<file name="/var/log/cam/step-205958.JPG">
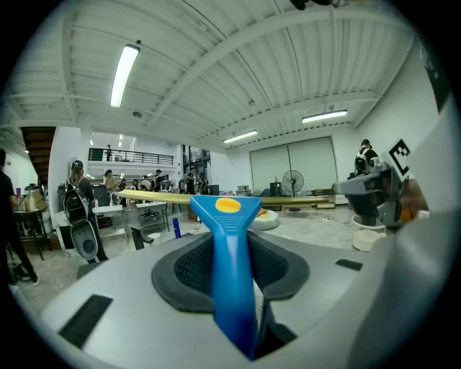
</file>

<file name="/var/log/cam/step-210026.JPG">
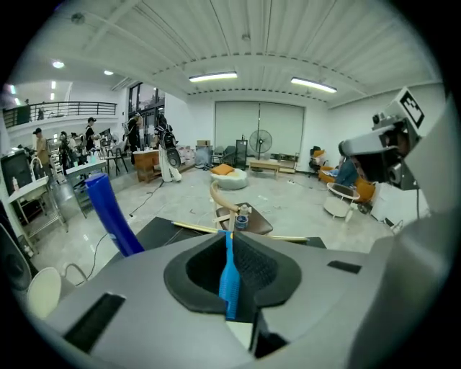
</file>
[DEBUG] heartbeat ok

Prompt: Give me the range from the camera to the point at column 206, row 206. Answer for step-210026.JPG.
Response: 1.65 m

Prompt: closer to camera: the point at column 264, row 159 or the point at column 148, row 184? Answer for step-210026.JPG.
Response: the point at column 148, row 184

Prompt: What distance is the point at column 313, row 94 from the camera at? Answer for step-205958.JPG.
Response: 1.60 m

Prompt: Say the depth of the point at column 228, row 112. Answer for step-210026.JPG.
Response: 3.82 m

